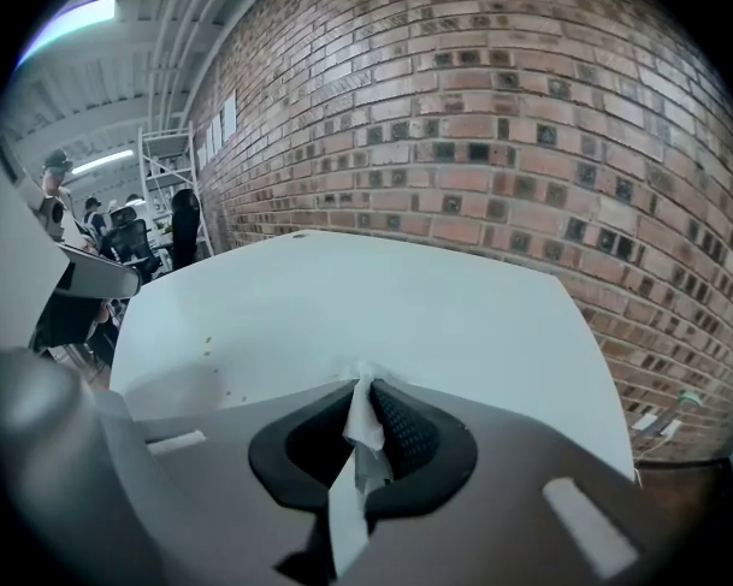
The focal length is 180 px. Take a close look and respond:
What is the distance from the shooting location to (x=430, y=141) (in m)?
0.331

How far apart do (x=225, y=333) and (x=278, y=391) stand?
0.351 feet

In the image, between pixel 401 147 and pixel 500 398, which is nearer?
pixel 500 398

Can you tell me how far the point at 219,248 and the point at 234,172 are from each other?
1.088 m

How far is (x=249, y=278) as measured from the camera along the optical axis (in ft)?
0.953

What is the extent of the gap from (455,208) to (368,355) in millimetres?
393

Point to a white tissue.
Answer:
(365,424)

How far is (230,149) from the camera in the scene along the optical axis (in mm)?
806

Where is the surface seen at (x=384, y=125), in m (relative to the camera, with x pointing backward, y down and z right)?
(-0.365, -0.429, 0.046)

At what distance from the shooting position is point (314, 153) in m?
0.514

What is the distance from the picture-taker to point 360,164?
45.1 cm

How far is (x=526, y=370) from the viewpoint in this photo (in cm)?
12.1

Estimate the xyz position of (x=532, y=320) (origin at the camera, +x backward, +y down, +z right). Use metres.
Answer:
(-0.176, 0.035, 0.205)

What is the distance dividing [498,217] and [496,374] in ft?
1.181

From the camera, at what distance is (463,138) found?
0.956 ft

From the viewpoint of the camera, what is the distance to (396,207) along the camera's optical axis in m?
0.455

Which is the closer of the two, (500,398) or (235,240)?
(500,398)

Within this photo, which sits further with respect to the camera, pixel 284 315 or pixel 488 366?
pixel 284 315

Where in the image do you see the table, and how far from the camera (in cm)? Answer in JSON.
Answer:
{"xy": [389, 300], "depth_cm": 22.5}
